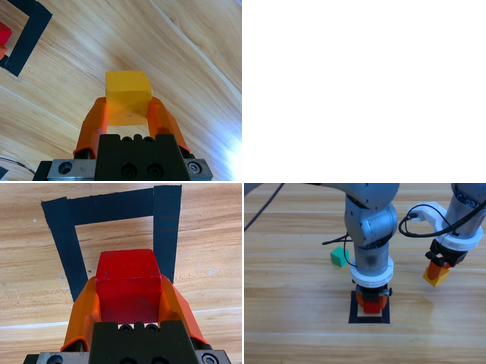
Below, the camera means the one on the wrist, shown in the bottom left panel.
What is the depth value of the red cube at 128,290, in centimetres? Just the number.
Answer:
11.0
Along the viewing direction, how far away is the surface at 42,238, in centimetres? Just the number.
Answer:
14.2
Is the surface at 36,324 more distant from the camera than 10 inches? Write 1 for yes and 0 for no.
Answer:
0
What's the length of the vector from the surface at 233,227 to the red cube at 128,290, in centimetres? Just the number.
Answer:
10.4
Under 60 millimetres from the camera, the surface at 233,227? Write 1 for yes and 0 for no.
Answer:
0
